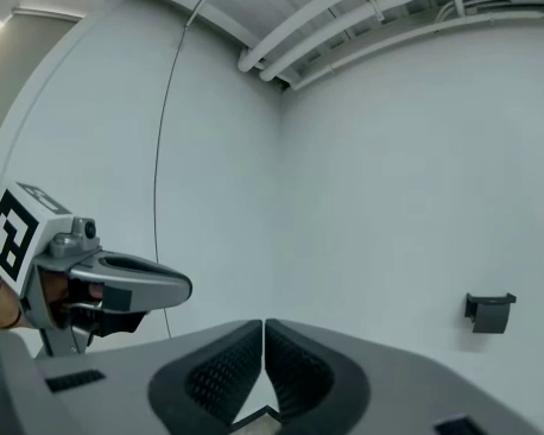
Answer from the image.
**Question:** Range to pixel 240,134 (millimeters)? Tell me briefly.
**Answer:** The depth is 1063 millimeters.

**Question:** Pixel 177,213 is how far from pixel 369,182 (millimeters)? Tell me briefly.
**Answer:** Just about 933 millimeters.

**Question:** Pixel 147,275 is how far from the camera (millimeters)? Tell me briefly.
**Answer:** 122 millimeters.

